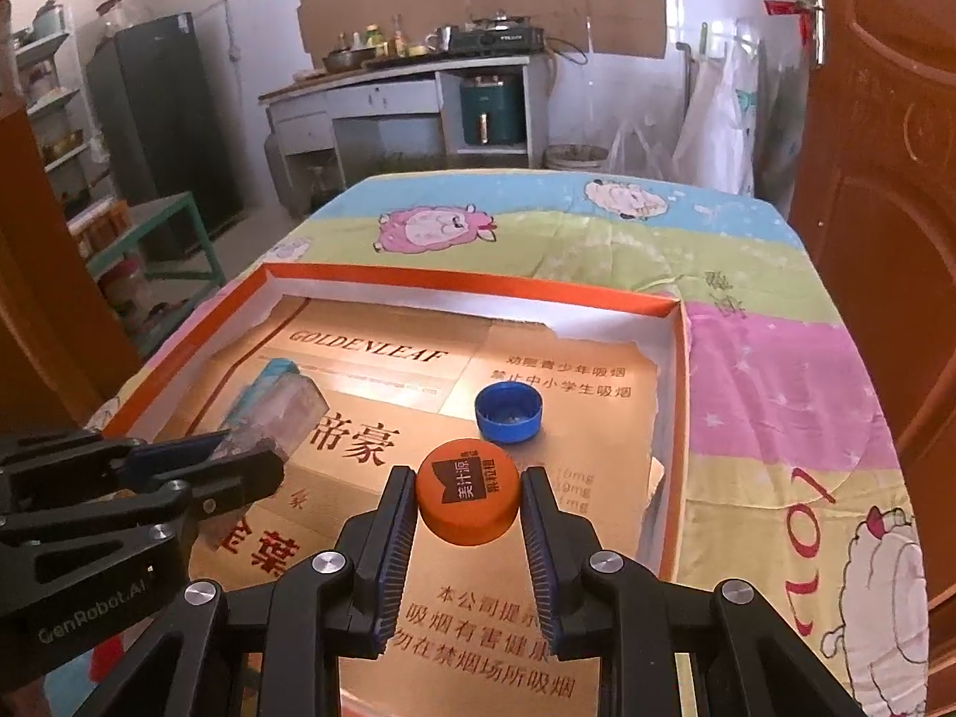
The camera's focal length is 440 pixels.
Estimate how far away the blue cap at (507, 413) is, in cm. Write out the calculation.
True size ≈ 3.0 cm
Opposite edges: (475, 413), (542, 413)
Apparent size = 542 − 475 = 67 px
Distance = focal length × true size ÷ apparent size = 440 × 3.0 ÷ 67 = 19.7 cm
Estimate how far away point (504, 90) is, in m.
1.403
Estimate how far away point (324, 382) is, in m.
0.241
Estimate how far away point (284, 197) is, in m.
2.063
